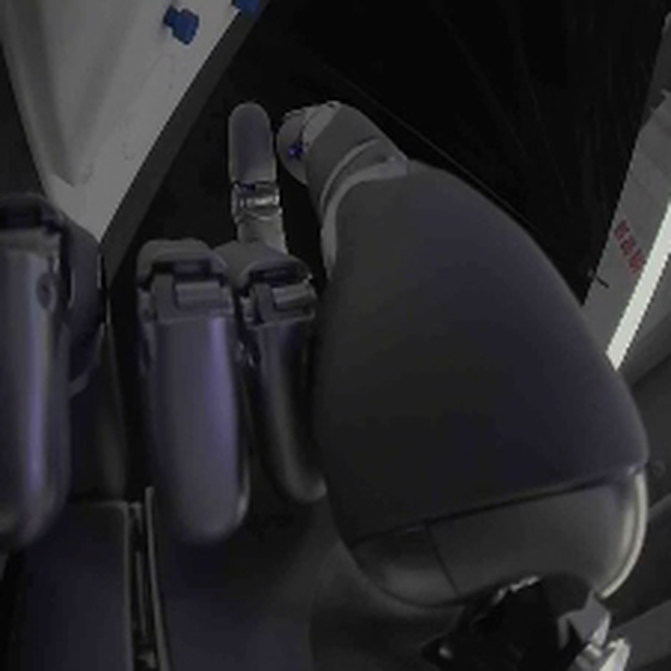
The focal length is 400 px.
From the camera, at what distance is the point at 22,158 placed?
0.118 meters

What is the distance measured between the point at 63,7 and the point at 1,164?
0.201 ft

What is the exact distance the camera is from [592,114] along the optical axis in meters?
0.837

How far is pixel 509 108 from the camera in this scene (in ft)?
2.607

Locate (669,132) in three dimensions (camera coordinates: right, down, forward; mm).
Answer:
(1973, -821, 1710)

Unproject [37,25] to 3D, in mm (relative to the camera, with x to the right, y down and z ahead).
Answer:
(-77, -57, 71)

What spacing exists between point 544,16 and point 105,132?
0.939 m

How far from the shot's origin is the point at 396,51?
69.3cm

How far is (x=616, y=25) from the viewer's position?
74.0 cm

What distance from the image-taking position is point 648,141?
1.813 metres

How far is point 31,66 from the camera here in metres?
0.083

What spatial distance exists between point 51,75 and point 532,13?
0.943 m

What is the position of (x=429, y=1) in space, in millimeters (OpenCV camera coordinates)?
(188, -521, 656)

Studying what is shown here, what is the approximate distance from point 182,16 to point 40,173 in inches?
3.39

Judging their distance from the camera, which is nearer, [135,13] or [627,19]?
[135,13]

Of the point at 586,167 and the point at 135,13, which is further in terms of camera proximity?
the point at 586,167

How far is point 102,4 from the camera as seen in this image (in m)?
0.093

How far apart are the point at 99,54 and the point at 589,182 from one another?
1.162 meters

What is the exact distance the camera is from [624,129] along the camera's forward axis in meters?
0.888

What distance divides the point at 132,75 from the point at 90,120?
3.6 cm
